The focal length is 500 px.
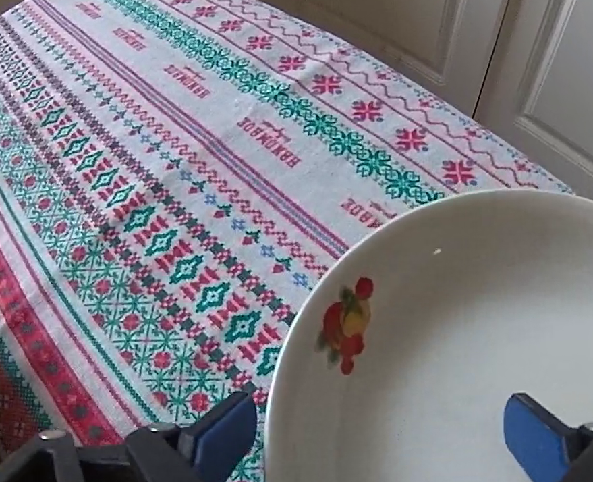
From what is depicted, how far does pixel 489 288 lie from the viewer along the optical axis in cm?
16.9

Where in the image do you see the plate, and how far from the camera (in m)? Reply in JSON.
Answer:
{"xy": [490, 355], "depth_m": 0.164}

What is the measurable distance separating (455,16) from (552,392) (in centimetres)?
72.1

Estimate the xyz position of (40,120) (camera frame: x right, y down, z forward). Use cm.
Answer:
(-15.1, -7.1, 26.1)

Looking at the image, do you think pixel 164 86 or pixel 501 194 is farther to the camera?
pixel 164 86

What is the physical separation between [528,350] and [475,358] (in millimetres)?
21

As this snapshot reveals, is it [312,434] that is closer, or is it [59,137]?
[312,434]

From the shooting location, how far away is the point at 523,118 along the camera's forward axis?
75.9 centimetres

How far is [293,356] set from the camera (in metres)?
0.14

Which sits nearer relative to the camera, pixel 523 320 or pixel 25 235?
pixel 523 320

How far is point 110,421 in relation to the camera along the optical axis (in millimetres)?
167

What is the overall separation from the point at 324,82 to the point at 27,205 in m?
0.17

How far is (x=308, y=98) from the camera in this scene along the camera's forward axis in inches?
9.90

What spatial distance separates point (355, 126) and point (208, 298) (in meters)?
0.11

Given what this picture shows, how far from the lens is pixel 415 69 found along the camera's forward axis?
873 mm

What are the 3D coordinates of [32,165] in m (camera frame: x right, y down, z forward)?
(-0.143, -0.042, 0.242)

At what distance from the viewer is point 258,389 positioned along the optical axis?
0.17 metres

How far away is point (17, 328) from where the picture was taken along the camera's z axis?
0.626 ft
